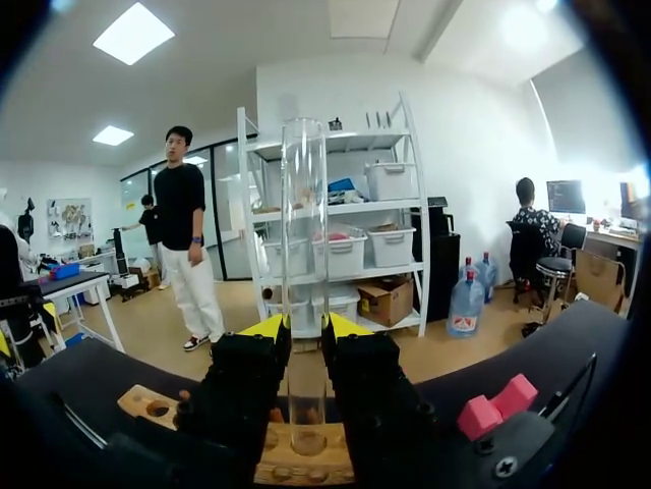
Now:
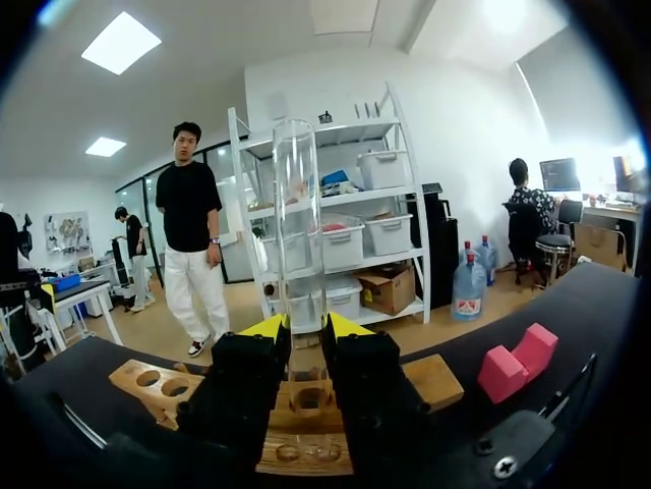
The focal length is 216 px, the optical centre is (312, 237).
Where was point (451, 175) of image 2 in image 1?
[457, 190]
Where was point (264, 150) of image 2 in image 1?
[272, 152]
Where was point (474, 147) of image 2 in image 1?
[482, 162]
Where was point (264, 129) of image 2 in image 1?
[273, 131]
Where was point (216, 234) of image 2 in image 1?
moved
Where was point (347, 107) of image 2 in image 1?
[358, 115]
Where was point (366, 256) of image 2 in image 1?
[367, 267]
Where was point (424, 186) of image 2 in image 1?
[430, 200]
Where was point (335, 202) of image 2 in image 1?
[339, 211]
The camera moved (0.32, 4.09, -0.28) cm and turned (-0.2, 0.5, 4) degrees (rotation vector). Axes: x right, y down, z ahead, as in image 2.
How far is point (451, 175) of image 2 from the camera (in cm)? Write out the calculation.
Same point in image 1: (457, 190)
Lens distortion: too large to triangulate
Depth by eye ≈ 165.0 cm
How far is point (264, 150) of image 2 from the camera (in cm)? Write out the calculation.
Same point in image 1: (272, 152)
Lens distortion: too large to triangulate
Depth by eye ≈ 149.8 cm
